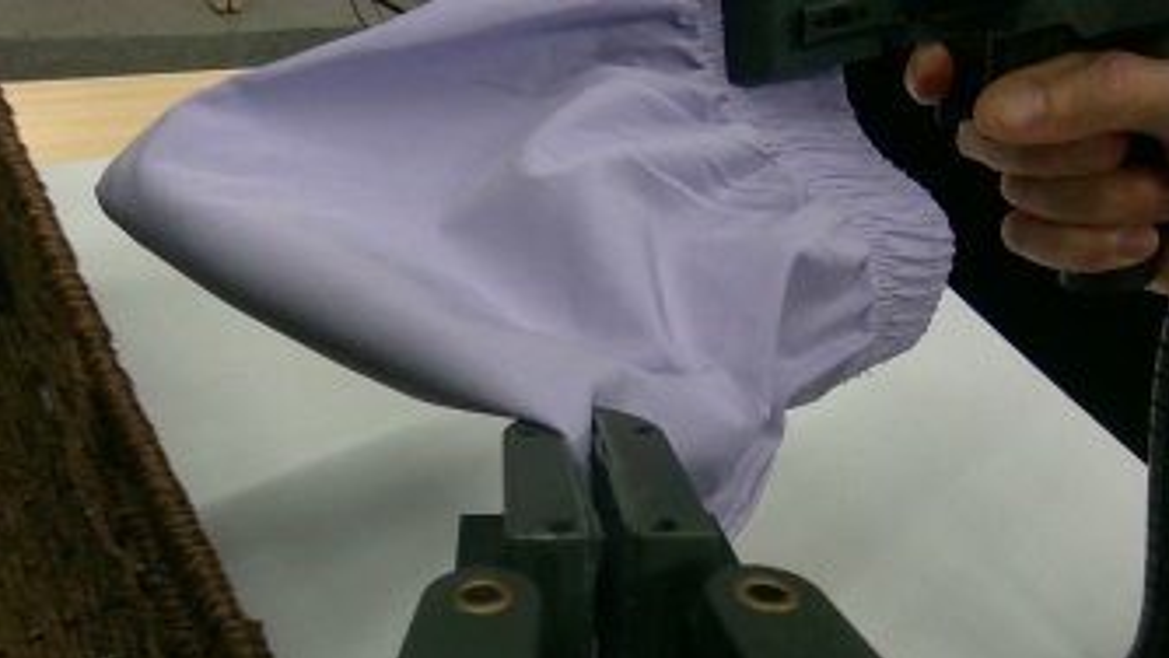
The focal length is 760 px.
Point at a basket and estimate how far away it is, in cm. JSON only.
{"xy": [12, 624], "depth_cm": 25.6}
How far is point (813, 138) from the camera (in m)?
0.201
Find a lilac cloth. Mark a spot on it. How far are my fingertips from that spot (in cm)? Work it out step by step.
Where the fingertips would meet: at (583, 463), depth ≈ 11.2 cm
Lilac cloth: at (558, 229), depth ≈ 15.8 cm
Ahead = object depth - fingertip depth = 15.8 - 11.2 = 4.6 cm
Right of the fingertips ≈ -0.1 cm
Down from the fingertips ≈ -4.6 cm
Distance = sqrt(ahead^2 + right^2 + down^2) = sqrt(4.6^2 + (-0.1)^2 + (-4.6)^2) = 6.5 cm
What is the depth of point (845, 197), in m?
0.189
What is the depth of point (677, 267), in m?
0.165
